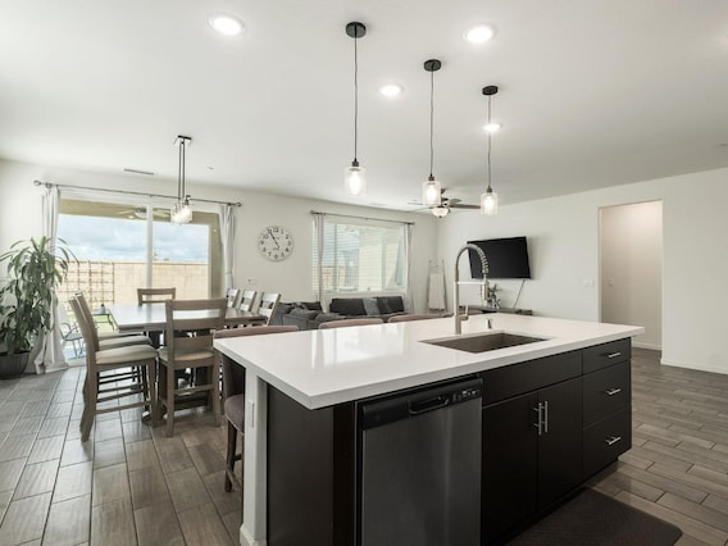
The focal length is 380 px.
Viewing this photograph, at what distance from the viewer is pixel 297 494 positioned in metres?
1.40

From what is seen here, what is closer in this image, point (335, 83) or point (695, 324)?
point (335, 83)

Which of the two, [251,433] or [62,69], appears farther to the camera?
[62,69]

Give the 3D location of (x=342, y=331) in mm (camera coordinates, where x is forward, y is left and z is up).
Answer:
(2322, 128, -358)

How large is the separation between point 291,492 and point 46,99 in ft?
11.5

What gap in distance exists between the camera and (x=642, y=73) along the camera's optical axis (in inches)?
99.8

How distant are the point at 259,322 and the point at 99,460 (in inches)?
60.1

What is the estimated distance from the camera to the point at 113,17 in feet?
6.68

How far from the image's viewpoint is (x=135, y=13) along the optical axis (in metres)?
2.00

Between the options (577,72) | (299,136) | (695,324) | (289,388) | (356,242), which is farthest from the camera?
(356,242)

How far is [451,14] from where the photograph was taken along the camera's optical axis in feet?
6.50

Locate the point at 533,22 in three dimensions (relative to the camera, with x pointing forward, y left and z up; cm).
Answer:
(203, -91, 134)

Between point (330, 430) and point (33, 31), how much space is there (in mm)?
2743

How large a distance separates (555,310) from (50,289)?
24.4ft

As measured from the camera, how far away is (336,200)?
23.2 feet

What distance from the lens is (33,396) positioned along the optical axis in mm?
3826

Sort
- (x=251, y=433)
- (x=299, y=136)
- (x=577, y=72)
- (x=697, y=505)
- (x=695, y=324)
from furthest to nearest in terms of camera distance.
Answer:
(x=695, y=324) > (x=299, y=136) > (x=577, y=72) > (x=697, y=505) > (x=251, y=433)

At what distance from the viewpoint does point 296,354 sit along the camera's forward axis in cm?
167

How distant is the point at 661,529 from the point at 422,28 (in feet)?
9.46

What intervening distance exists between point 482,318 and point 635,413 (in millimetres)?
1758

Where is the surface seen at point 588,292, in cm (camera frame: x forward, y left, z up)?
(614, -367, -33)

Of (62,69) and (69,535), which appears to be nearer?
(69,535)

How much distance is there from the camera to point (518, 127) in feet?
11.4
